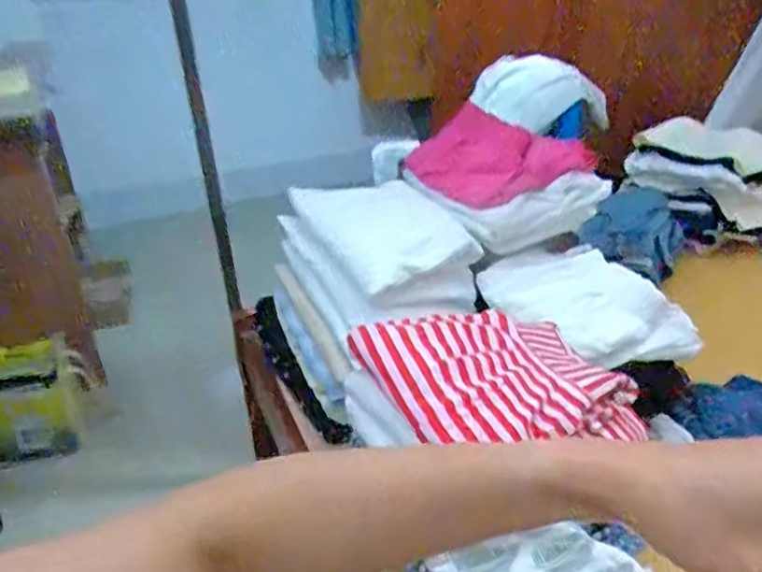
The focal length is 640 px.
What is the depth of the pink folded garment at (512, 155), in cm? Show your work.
Edges: (403, 168), (597, 159)
True size ≈ 28.7 cm
Size in the image = √((597 − 403)² + (168 − 159)²) = 194 px
Depth = focal length × true size ÷ size in the image = 640 × 28.7 ÷ 194 = 94.7 cm
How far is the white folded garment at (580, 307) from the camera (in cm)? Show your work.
Edges: (504, 258), (689, 358)
True size ≈ 26.6 cm
Size in the image = √((689 − 504)² + (358 − 258)²) = 210 px
Depth = focal length × true size ÷ size in the image = 640 × 26.6 ÷ 210 = 81.1 cm
